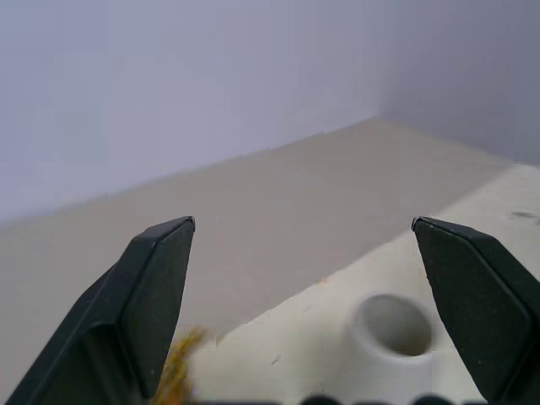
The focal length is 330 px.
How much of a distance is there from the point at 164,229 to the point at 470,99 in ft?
3.21

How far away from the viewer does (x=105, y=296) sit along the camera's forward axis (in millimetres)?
63

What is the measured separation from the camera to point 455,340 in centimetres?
8.4

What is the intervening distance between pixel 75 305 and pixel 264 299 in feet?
1.12

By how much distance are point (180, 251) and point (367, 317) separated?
0.534ft

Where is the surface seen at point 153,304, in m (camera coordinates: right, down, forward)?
(-0.025, 0.022, 0.071)

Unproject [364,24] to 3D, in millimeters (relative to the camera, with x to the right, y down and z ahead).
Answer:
(222, -429, 786)

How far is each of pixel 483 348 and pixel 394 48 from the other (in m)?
0.95

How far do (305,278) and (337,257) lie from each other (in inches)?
2.33

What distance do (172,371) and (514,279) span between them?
0.32 metres

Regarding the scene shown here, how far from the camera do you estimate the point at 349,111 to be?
0.86m

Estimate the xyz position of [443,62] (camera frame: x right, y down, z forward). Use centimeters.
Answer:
(44.1, -36.5, 84.2)

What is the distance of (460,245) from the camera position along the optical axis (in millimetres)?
79

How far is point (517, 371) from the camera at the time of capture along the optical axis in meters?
0.06

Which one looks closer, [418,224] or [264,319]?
[418,224]

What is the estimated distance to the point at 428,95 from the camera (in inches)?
34.91

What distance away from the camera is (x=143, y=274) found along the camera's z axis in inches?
2.64

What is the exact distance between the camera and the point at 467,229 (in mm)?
83

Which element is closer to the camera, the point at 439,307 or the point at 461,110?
the point at 439,307

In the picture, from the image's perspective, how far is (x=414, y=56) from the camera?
863mm

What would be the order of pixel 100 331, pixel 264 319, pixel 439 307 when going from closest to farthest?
pixel 100 331 < pixel 439 307 < pixel 264 319

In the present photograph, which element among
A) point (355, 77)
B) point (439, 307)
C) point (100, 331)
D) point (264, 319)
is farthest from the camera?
point (355, 77)
